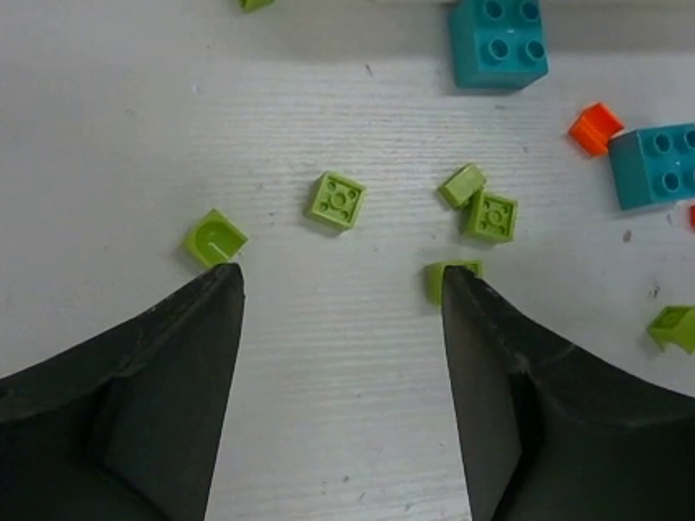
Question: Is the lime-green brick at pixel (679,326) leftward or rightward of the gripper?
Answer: Right.

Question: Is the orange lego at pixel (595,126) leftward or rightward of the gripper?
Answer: Right.

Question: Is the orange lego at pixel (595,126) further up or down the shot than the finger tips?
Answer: Up.

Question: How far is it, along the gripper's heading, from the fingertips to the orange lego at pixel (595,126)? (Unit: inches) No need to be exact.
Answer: 5 inches.

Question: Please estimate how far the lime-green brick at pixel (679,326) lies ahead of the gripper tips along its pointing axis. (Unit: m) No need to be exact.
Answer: 0.04 metres.

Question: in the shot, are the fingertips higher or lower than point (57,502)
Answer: Higher.

